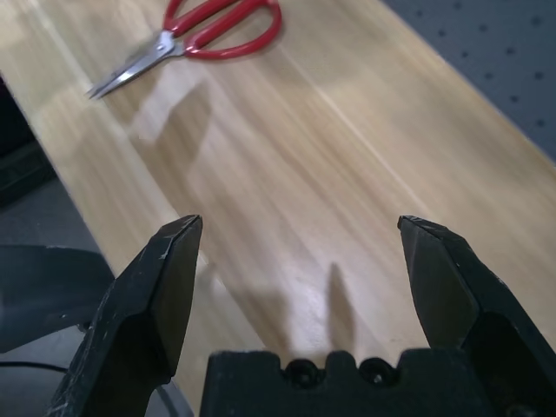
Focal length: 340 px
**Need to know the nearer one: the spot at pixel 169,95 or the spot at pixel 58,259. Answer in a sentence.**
The spot at pixel 169,95 is closer to the camera.

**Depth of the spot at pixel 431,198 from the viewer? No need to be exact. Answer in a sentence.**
I'd estimate 231 mm.

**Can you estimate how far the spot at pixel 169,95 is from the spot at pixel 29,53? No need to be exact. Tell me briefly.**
Best guess: 122 mm.

